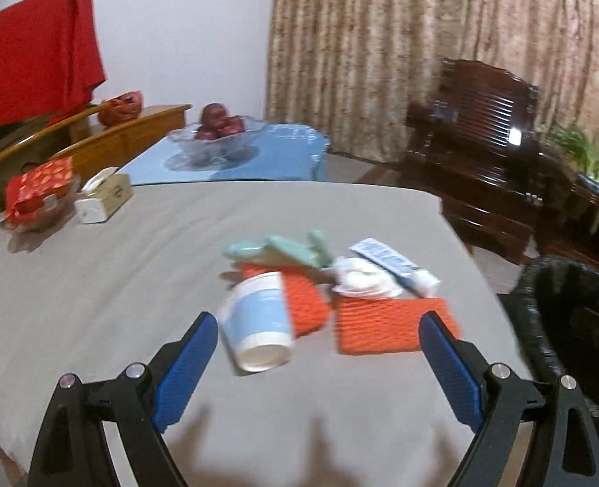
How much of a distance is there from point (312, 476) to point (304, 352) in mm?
123

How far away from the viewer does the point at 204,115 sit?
1.990 feet

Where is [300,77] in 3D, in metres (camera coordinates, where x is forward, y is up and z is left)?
(2.109, 1.477, 0.015)

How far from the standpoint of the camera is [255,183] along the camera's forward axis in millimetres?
556

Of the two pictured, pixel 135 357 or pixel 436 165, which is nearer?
pixel 135 357

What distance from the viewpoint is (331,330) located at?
27.3cm

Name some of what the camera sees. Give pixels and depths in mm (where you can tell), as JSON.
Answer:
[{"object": "dish", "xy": [38, 224]}, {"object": "cream tissue box", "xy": [104, 199], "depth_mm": 426}, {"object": "large table", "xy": [95, 308], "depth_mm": 276}, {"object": "pale blue band", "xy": [257, 323]}]

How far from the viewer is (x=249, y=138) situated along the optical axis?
2.051ft

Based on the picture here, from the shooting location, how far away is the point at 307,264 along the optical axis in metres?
0.289

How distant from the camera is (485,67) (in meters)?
1.213

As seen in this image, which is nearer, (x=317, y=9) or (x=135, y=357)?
(x=135, y=357)

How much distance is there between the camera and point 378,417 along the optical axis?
0.194 metres

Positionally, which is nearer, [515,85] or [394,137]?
[515,85]

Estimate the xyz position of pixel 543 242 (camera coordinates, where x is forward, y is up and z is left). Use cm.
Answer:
(114.1, 0.7, -144.7)

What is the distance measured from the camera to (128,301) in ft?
0.957

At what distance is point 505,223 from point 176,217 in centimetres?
136.6

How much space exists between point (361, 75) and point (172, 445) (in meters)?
2.352

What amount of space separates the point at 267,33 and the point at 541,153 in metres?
2.397
